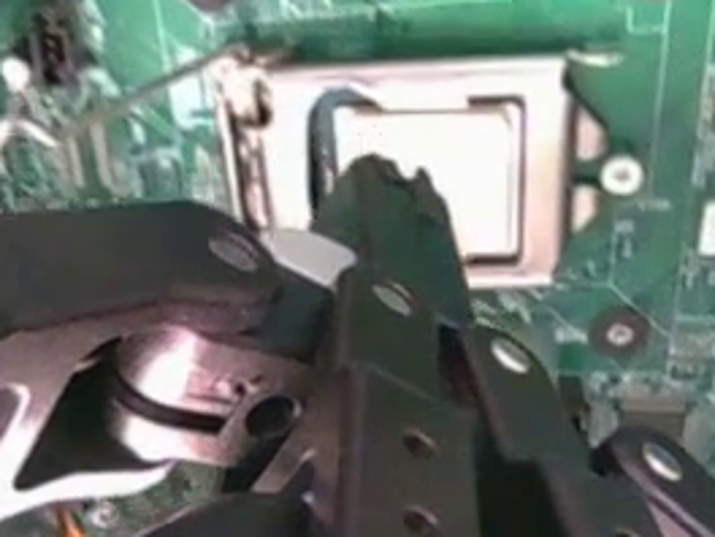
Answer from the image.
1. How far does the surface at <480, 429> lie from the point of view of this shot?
That's 11.4cm.
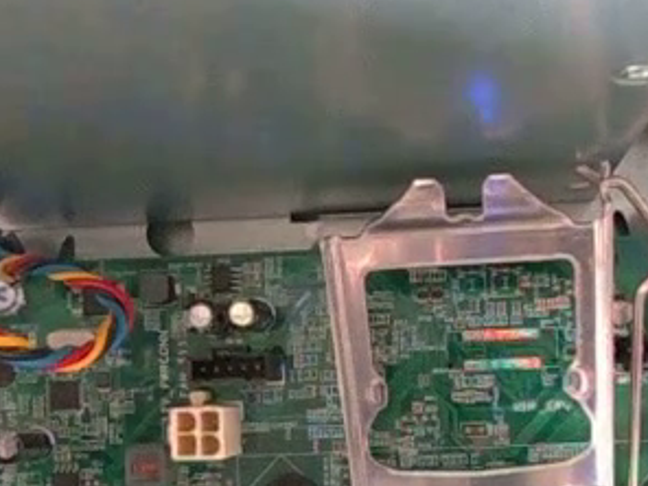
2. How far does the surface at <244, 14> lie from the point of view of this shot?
That's 8.8cm.
